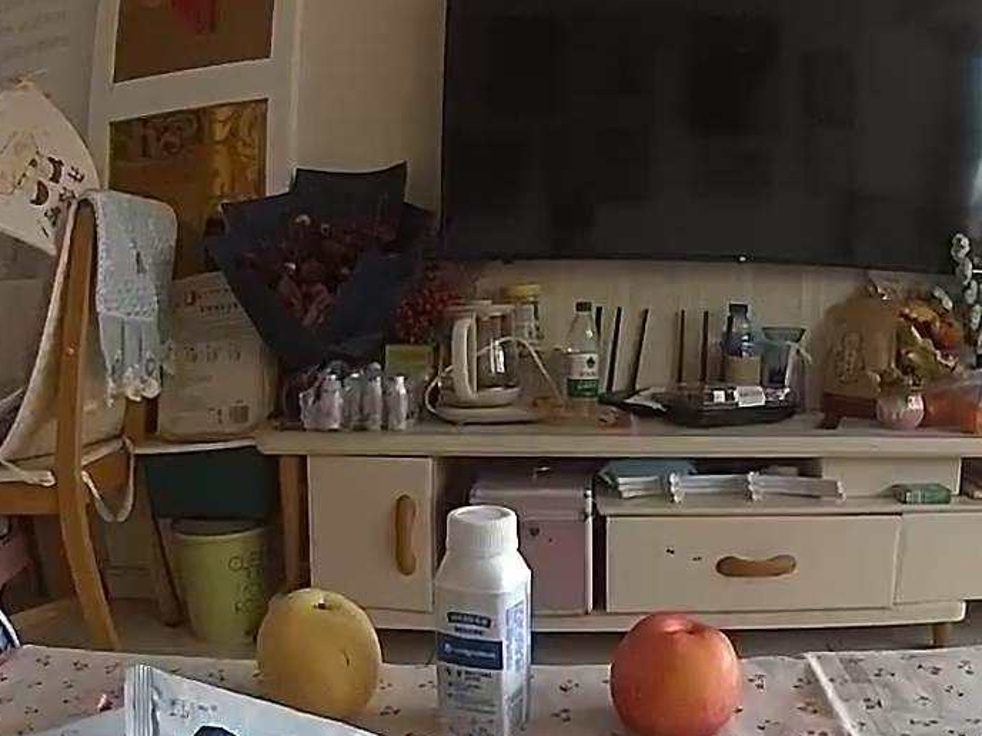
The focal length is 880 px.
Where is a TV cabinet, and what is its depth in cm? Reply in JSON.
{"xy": [720, 542], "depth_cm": 158.5}
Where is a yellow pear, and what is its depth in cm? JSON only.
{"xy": [320, 652], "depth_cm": 50.0}
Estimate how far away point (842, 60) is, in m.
1.656
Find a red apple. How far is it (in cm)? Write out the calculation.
Location: (677, 678)
Edges: (610, 679), (741, 679)
Apparent span = 741 - 610 = 131 px
Actual span ~ 7.7 cm
Depth = focal length * actual span / apparent span = 880 * 7.7 / 131 = 51.7 cm
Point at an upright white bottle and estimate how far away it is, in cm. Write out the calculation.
Location: (484, 628)
Edges: (434, 625), (531, 625)
Apparent span = 531 - 434 = 97 px
Actual span ~ 5.5 cm
Depth = focal length * actual span / apparent span = 880 * 5.5 / 97 = 49.9 cm
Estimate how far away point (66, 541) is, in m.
1.327
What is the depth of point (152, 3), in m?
1.590
